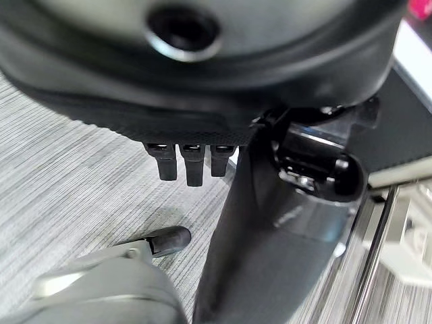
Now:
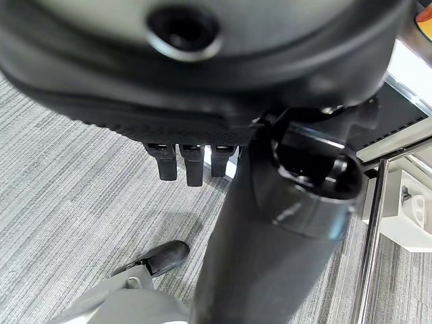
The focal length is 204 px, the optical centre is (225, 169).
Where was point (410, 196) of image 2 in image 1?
[413, 227]
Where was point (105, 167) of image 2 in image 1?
[125, 142]
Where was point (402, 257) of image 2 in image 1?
[395, 287]
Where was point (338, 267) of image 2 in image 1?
[332, 283]
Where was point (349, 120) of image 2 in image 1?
on the gripper
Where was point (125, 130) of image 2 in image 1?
on the gripper
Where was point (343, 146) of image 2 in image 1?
on the gripper
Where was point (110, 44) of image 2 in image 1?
on the gripper
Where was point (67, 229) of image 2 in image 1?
[79, 194]
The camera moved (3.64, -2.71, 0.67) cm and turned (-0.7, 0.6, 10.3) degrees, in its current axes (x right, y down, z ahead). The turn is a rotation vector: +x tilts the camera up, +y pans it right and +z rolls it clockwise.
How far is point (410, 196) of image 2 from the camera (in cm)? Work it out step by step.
In image 1: (413, 227)
Lens distortion: small
Without the rotation = (413, 227) rotated by (0.7, -0.6, -10.3) degrees = (416, 190)
Parallax in x = 416 - 410 = 6 px, too small to triangulate
Depth ≈ 81.8 cm
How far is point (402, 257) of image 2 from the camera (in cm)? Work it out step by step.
In image 1: (395, 287)
Lens distortion: small
Without the rotation = (395, 287) rotated by (0.7, -0.6, -10.3) degrees = (408, 251)
Parallax in x = 408 - 402 = 6 px, too small to triangulate
Depth ≈ 93.1 cm
